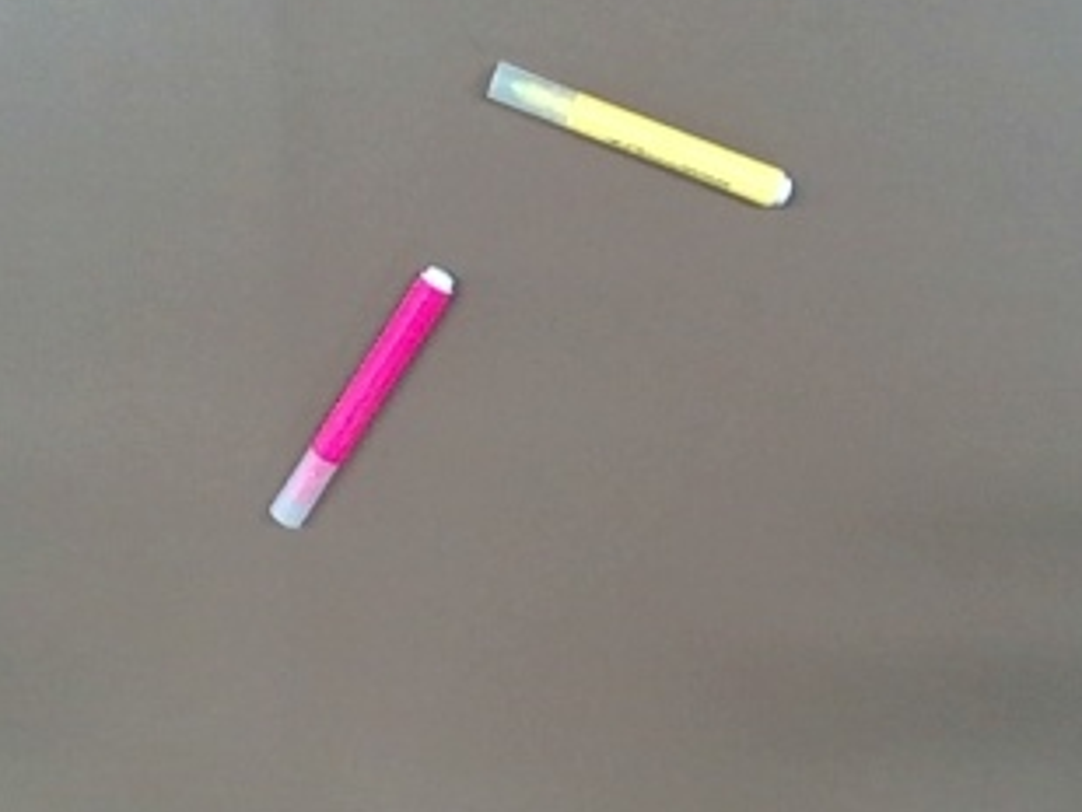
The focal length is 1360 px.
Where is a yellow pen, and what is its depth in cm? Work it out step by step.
Pixel: (516, 89)
Edge pixels: (495, 78), (788, 195)
Size in the image = sqrt((788 - 495)**2 + (195 - 78)**2) = 315 px
Real size ~ 13.1 cm
Distance = focal length * real size / size in the image = 1360 * 13.1 / 315 = 56.6 cm
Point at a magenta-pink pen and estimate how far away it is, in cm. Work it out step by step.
Pixel: (432, 292)
Edge pixels: (281, 520), (445, 271)
Size in the image = sqrt((445 - 281)**2 + (520 - 271)**2) = 298 px
Real size ~ 13.5 cm
Distance = focal length * real size / size in the image = 1360 * 13.5 / 298 = 61.6 cm
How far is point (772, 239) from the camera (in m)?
0.579
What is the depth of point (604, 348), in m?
0.593
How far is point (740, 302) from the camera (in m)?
0.585
